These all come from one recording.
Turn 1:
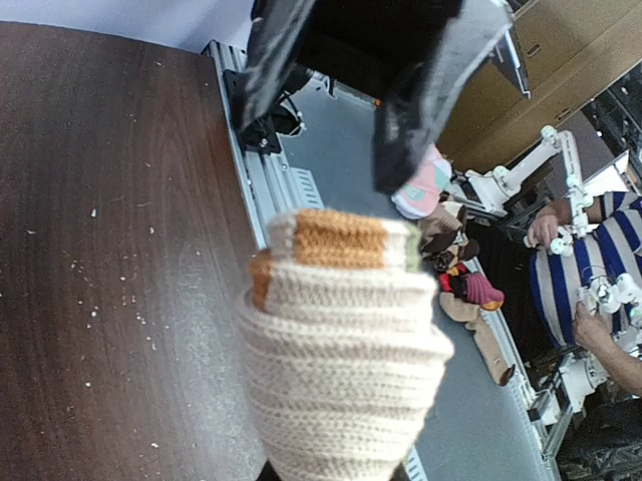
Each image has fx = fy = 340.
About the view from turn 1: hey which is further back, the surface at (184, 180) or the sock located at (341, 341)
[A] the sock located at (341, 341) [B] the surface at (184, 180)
B
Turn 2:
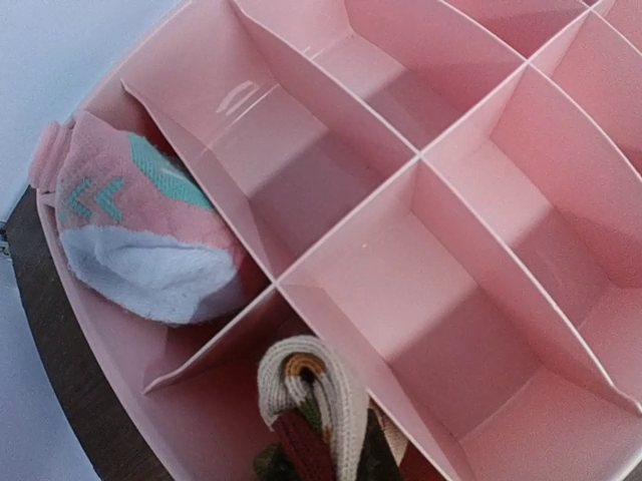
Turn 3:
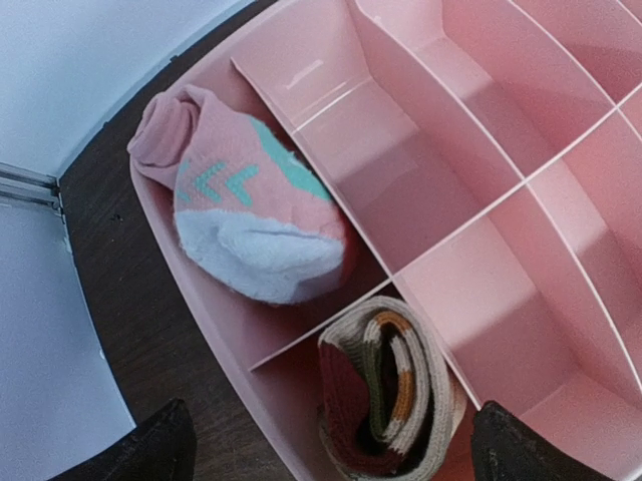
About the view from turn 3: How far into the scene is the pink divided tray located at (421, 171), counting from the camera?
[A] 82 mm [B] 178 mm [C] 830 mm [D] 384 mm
B
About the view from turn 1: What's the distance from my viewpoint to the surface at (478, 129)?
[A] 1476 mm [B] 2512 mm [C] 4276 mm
B
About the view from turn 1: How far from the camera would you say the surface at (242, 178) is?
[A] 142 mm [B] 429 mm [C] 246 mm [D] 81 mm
B
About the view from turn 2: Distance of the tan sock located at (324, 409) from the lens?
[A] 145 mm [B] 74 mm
B
